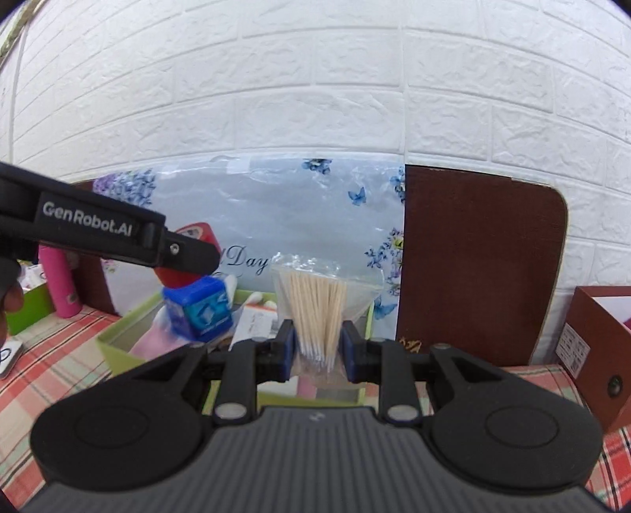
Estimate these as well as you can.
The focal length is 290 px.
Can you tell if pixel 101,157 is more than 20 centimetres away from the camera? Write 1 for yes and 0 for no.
1

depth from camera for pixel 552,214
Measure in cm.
~25.7 centimetres

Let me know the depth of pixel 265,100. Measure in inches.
~12.3 inches

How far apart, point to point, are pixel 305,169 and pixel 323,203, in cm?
~4.1 centimetres

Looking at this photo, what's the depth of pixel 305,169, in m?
~0.308 metres

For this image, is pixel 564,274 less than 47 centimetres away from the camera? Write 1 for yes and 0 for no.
1

